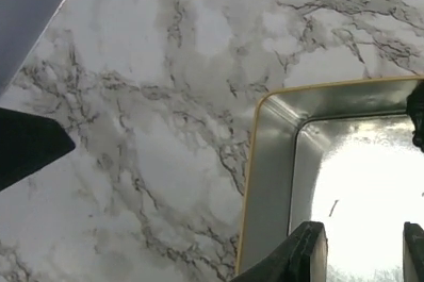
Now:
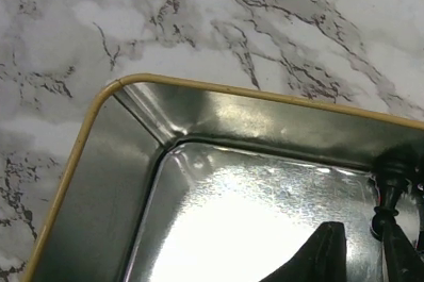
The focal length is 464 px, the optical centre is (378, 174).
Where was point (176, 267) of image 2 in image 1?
[335, 169]
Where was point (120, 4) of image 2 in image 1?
[283, 35]
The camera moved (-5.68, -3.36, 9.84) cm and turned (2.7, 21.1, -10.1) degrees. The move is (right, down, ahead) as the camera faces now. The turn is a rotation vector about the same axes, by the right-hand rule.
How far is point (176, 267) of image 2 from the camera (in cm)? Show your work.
Same point in image 1: (335, 169)
Lens distortion: small
Corrected for the turn = (335, 169) rotated by (-2.7, -21.1, 10.1) degrees = (148, 167)
Disparity in y = 167 − 267 = -100 px
Pixels from centre = 167 − 174 = -7 px
Depth = (focal length × move down − pixels from centre × move ahead) ÷ disparity = (464 × (-3.36) − (-7) × 9.84) ÷ (-100) = (-1559.04 − (-68.88)) ÷ (-100) = -1490.16 ÷ (-100) = 14.9 cm
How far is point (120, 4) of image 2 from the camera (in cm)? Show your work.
Same point in image 1: (283, 35)
Lens distortion: small
Corrected for the turn = (283, 35) rotated by (-2.7, -21.1, 10.1) degrees = (115, 7)
Disparity in x = 115 − 120 = -5 px, too small to triangulate
Depth ≈ 17.8 cm
